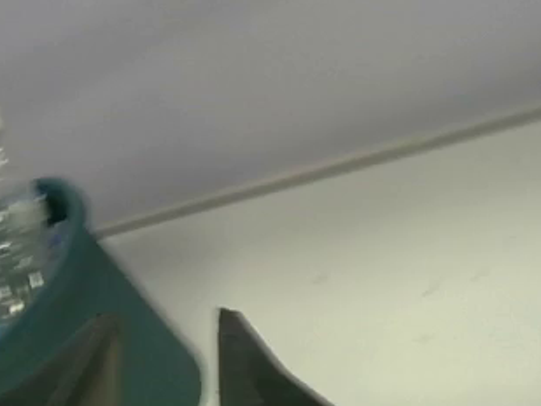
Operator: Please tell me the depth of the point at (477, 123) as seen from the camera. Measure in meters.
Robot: 0.751 m
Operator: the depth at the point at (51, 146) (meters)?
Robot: 0.965 m
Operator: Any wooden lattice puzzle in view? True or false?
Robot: false
